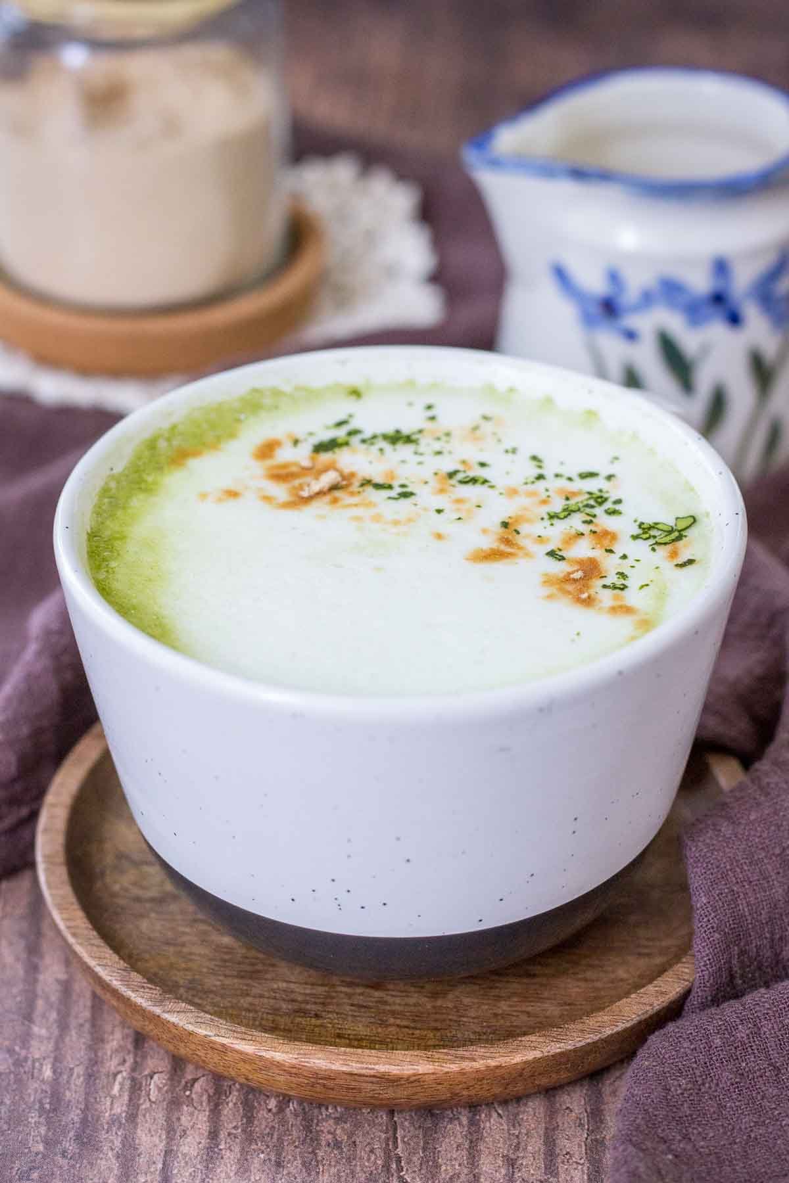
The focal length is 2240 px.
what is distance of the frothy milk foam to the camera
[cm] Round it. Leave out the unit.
41
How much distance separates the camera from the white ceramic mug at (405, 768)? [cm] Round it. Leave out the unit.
36
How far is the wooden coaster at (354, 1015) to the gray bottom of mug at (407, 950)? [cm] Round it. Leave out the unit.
2
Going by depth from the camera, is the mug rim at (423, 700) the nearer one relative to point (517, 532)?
Yes.
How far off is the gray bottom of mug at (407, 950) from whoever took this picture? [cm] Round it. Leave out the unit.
39
